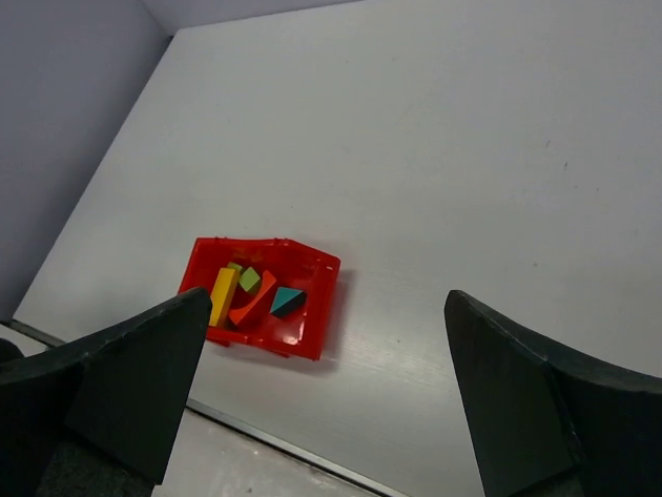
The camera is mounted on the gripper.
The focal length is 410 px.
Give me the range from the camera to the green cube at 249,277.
approximately 52.5 centimeters
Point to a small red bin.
324,303
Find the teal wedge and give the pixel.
287,301
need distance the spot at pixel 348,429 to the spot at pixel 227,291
approximately 21.7 centimeters
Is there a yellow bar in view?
yes
